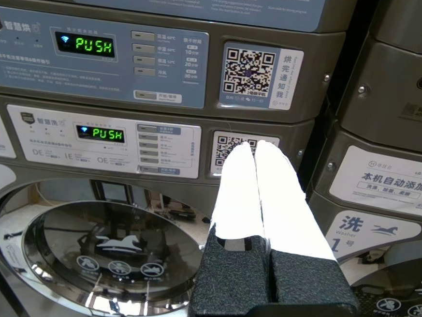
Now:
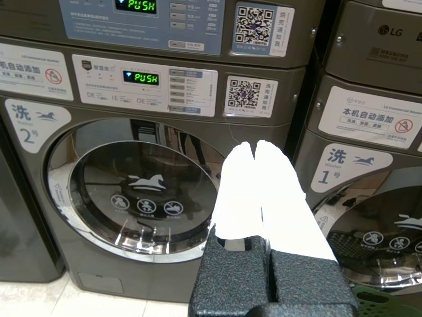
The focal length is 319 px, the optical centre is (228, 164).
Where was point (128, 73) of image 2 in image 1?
[83, 128]
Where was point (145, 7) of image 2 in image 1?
[99, 48]
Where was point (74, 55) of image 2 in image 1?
[9, 106]
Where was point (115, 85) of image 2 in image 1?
[68, 142]
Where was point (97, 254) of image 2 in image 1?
[64, 313]
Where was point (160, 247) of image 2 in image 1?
[137, 309]
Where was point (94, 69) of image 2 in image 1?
[37, 123]
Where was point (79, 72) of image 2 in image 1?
[19, 126]
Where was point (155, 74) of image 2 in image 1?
[119, 130]
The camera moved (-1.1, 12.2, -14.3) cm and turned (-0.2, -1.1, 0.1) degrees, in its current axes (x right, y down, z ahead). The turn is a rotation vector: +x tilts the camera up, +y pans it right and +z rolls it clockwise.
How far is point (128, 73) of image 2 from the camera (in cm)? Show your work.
Same point in image 1: (83, 128)
Lens distortion: small
With the camera's turn undone = (83, 128) rotated by (0.2, 1.1, -0.1) degrees = (90, 127)
Parallax in y = 127 - 73 = 54 px
Pixels from centre = 127 - 164 = -37 px
Depth = (focal length * move down - pixels from centre * move ahead) / parallax = (319 * 12.2 - (-37) * (-14.3)) / 54 = (3891.8 - 529.1) / 54 = 3362.7 / 54 = 62.3 cm
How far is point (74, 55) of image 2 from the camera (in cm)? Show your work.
Same point in image 1: (9, 106)
Lens distortion: small
With the camera's turn undone = (9, 106) rotated by (0.2, 1.1, -0.1) degrees = (18, 106)
Parallax in x = 18 - 74 = -56 px
Pixels from centre = 18 - 228 = -210 px
Depth = (focal length * move right - pixels from centre * move ahead) / parallax = (319 * (-1.1) - (-210) * (-14.3)) / (-56) = (-350.9 - 3003) / (-56) = -3353.9 / (-56) = 59.9 cm
